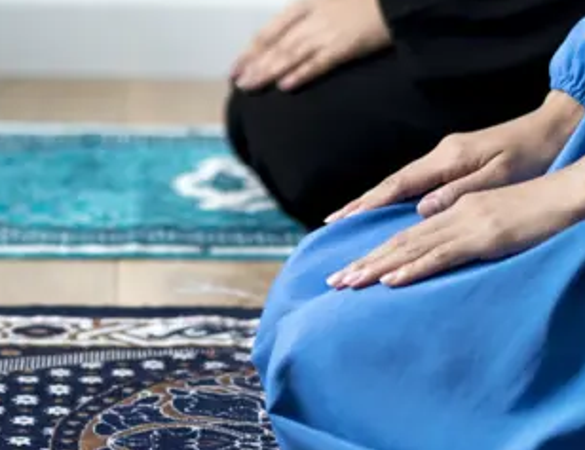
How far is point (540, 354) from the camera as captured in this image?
121cm

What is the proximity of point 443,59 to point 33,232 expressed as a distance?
580 mm

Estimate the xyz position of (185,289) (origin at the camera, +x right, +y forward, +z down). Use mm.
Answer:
(-127, 1914, 76)

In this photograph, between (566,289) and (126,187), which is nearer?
(566,289)

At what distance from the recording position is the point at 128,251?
203 centimetres

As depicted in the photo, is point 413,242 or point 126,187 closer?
point 413,242

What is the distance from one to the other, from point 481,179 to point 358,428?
0.27m

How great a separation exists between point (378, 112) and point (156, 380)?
0.53m

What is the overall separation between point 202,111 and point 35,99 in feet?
0.97

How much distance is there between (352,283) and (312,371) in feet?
0.26

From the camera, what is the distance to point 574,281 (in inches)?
47.9

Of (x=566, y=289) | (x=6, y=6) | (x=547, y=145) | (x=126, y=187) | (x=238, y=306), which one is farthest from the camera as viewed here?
(x=6, y=6)

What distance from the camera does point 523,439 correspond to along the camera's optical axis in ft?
3.97

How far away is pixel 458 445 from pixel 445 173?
30 cm

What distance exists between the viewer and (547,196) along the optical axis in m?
1.27

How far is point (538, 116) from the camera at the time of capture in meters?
1.47

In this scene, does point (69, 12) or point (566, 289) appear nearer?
point (566, 289)

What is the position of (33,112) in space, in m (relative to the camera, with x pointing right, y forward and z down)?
(-0.44, 2.71, -0.19)

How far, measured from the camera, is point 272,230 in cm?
214

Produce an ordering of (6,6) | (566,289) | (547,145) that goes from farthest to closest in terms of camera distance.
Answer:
(6,6) → (547,145) → (566,289)

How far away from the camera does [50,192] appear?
2.27m

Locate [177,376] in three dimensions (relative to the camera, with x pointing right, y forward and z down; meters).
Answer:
(-0.11, 1.61, 0.15)

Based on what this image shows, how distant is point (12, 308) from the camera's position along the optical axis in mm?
1788
